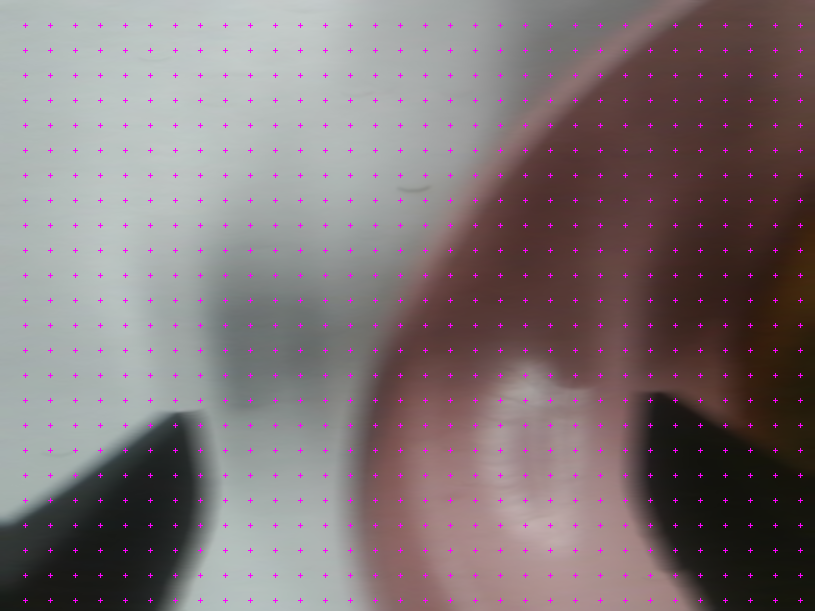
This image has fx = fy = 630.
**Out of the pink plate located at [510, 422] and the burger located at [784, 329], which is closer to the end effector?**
pink plate

